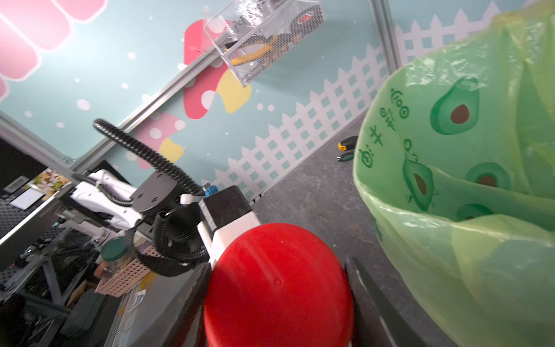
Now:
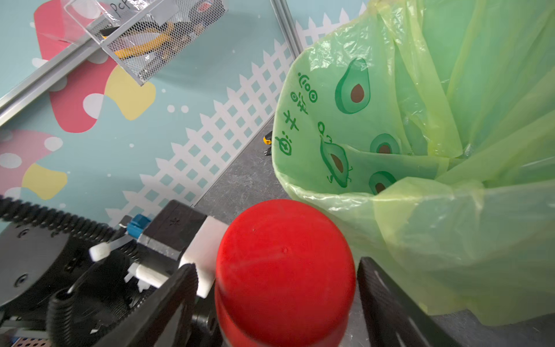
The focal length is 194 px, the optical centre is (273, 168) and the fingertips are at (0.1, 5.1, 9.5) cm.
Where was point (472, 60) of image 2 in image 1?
out of view
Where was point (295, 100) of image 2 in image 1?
[383, 116]
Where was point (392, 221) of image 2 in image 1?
[471, 250]
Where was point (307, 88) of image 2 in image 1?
[398, 104]
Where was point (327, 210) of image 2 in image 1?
[401, 225]
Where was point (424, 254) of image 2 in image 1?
[506, 294]
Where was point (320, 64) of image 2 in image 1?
[418, 81]
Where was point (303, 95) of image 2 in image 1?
[393, 111]
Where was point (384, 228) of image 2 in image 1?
[461, 255]
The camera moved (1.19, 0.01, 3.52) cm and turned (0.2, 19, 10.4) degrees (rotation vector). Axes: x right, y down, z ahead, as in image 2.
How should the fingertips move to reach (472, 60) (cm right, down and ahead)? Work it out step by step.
Same point in image 1: out of view, so can't triangulate
Depth by eye ≈ 19.4 cm
Right of the camera ≈ 20.0 cm
Down from the camera ≈ -10.1 cm
From the fingertips = (right, down, depth) − fingertips = (20.0, -10.1, 19.4) − (0.1, 5.1, 9.5) = (19.9, -15.2, 9.9) cm
Between the fingers? no
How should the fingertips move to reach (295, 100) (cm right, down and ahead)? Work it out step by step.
Same point in image 1: (383, 116)
Lens distortion: small, but non-square pixels can throw off triangulation
Depth by eye ≈ 21.1 cm
Right of the camera ≈ 2.4 cm
Down from the camera ≈ -6.8 cm
From the fingertips = (right, down, depth) − fingertips = (2.4, -6.8, 21.1) − (0.1, 5.1, 9.5) = (2.3, -11.9, 11.6) cm
Between the fingers? no
